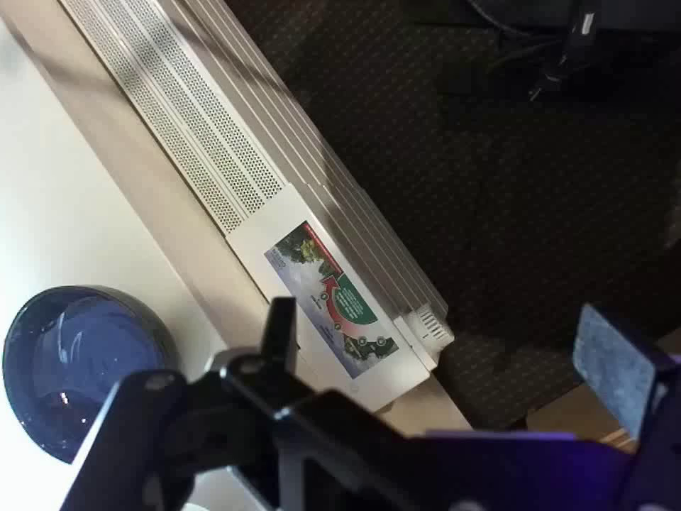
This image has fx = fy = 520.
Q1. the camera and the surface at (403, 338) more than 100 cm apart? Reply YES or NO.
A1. NO

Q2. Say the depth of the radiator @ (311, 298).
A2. approximately 67.9 cm

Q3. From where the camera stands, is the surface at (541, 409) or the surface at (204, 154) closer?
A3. the surface at (204, 154)

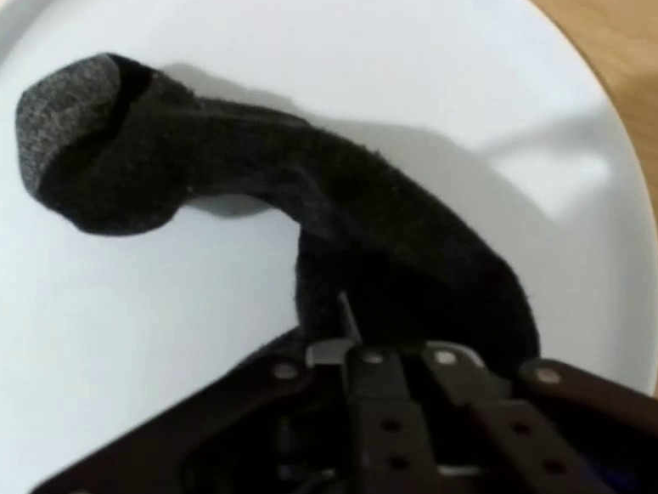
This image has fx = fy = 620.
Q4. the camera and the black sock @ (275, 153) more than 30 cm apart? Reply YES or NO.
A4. NO

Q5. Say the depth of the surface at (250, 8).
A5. approximately 21.9 cm

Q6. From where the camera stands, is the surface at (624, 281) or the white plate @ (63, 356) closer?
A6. the white plate @ (63, 356)

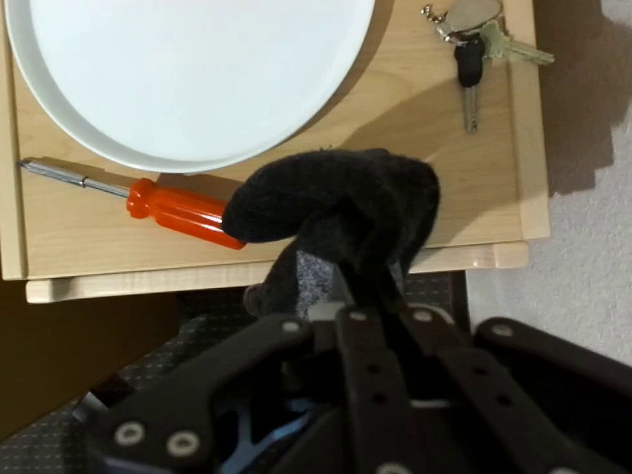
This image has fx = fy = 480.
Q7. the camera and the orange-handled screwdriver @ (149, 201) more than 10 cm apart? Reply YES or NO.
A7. YES

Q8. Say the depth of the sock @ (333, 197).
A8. approximately 15.2 cm

